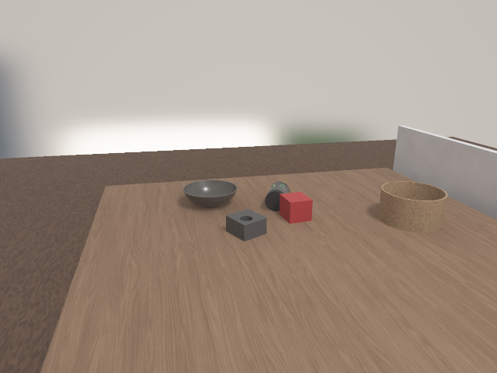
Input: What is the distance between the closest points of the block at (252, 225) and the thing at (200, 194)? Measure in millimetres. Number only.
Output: 92
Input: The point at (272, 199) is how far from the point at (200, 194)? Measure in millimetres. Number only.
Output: 207
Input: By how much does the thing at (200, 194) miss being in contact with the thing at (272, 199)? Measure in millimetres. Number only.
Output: 77
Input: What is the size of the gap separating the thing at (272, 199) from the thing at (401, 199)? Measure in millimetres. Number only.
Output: 222
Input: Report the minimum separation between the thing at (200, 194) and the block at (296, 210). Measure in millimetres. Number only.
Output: 117
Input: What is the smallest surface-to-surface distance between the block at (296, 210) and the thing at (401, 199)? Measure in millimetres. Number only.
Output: 162
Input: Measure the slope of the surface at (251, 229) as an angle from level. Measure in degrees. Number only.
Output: 90
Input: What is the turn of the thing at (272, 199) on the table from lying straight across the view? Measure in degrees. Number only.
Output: 78
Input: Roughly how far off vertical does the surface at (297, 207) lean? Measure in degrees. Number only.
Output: 0
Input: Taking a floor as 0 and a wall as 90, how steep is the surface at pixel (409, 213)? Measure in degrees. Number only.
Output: 90
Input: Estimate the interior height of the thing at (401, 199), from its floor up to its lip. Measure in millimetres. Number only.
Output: 68
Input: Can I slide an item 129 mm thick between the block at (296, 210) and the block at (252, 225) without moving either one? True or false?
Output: False.
